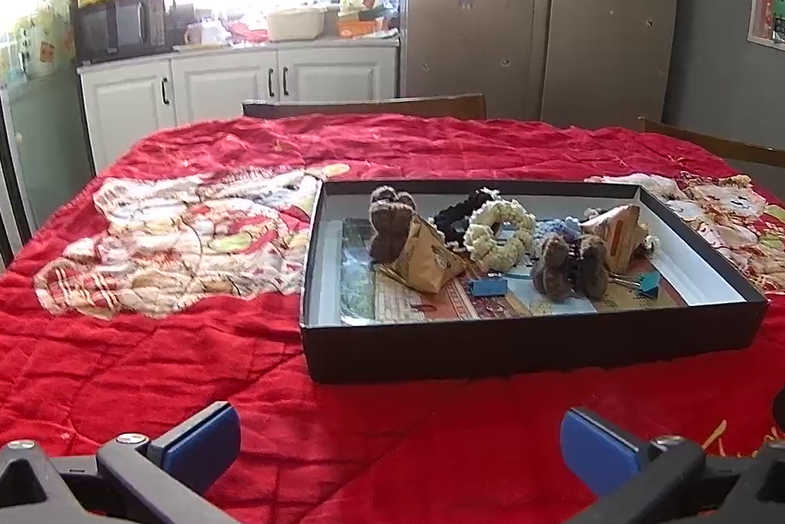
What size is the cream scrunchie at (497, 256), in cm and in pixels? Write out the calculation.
Actual size ≈ 5.0 cm
Opposite edges: (478, 211), (520, 257)
Size in the image = √((520 − 478)² + (257 − 211)²) = 62 px
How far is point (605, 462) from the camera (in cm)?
11.1
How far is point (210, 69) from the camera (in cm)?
174.3
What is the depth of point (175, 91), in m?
1.774
